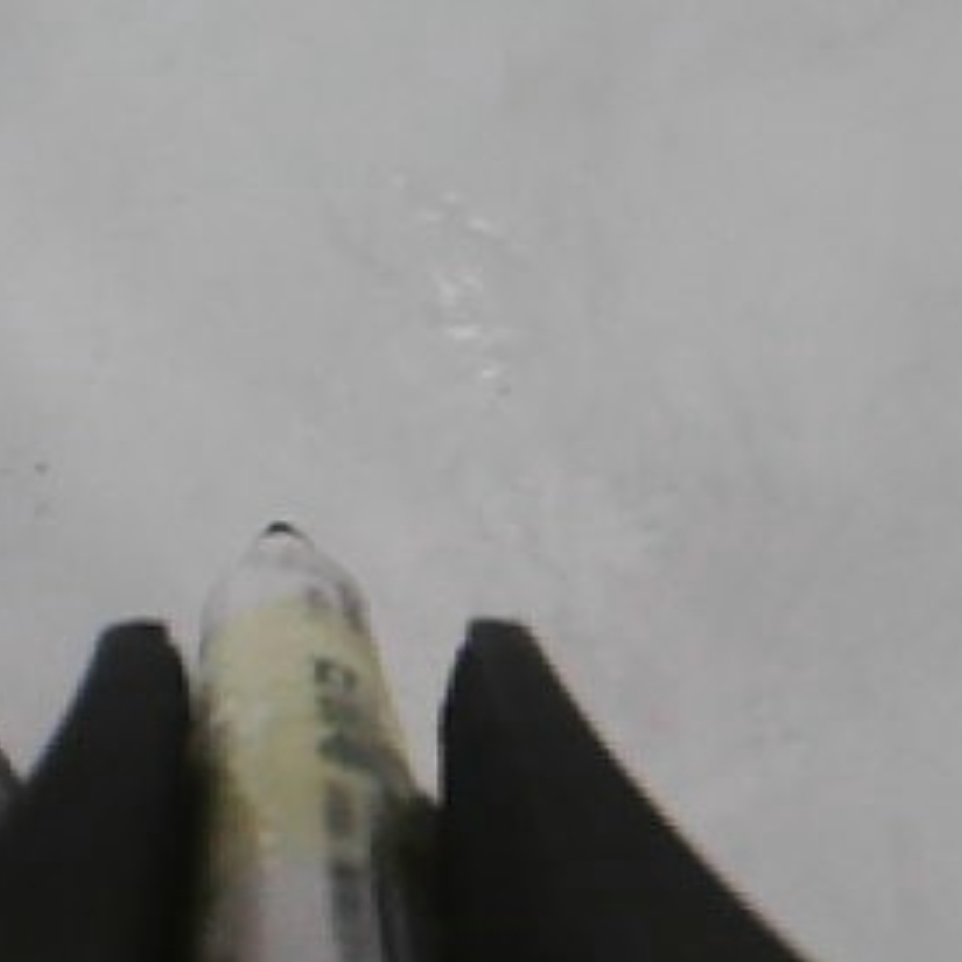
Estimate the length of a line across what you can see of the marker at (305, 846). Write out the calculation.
Physical size ≈ 1.2 cm
Edges: (208, 846), (428, 846)
Apparent size = 428 - 208 = 220 px
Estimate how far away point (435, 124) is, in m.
0.286
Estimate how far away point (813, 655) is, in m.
0.228
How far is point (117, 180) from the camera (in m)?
0.328
